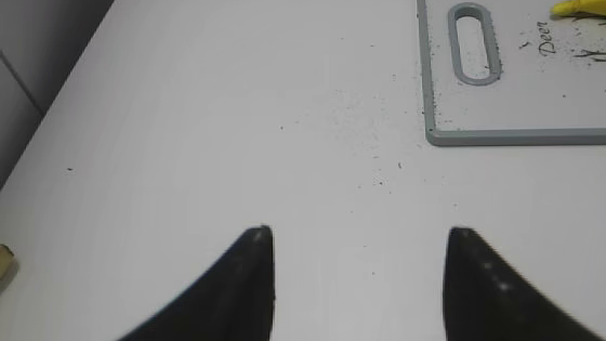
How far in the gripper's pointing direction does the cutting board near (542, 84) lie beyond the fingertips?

0.325 m.

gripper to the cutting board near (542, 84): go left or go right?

Right.

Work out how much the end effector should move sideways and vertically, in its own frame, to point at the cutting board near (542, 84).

0.156 m to the right, 0.051 m down.

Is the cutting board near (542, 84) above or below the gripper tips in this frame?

Above.

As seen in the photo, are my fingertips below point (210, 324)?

No.

